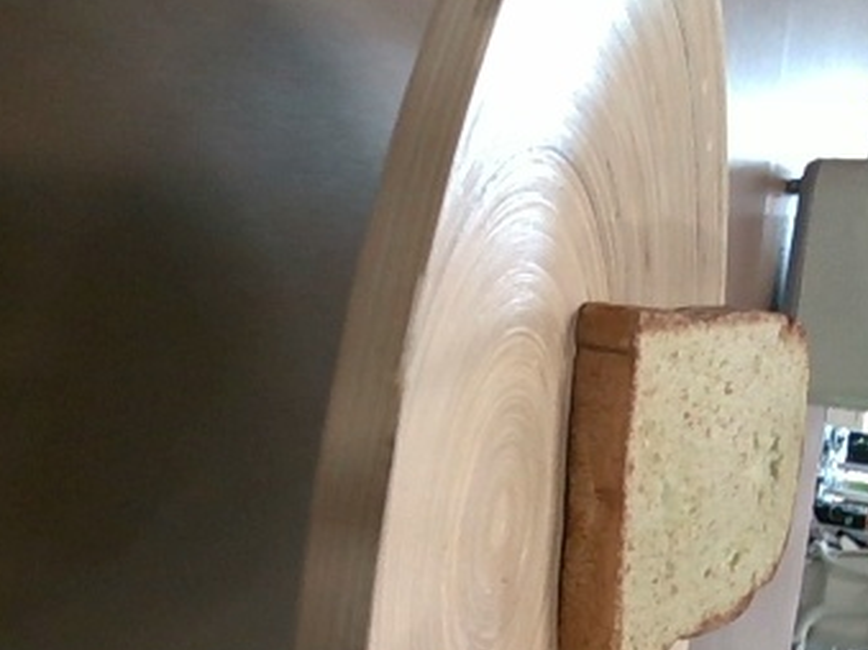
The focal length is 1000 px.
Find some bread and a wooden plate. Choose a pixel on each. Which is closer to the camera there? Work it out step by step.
Bread: pixel (690, 397), depth ≈ 28.2 cm
Wooden plate: pixel (554, 182), depth ≈ 22.1 cm
Comparison: 22.1 < 28.2
Closer: wooden plate
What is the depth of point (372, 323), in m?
0.113
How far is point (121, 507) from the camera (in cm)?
23.4
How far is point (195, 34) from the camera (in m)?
0.232
